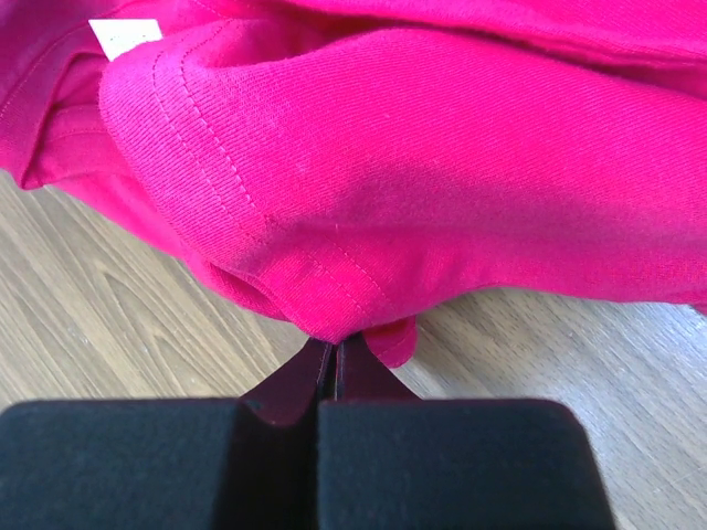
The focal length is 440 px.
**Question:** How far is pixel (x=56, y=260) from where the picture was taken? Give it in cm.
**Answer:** ~24.8 cm

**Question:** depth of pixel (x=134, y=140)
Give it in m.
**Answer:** ~0.081 m

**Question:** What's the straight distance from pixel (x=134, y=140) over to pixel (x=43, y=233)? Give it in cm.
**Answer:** ~21.7 cm

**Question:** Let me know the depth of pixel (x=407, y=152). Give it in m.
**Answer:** ~0.079 m

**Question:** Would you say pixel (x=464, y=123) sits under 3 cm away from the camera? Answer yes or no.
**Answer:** no

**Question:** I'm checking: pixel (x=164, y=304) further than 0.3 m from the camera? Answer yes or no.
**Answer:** no

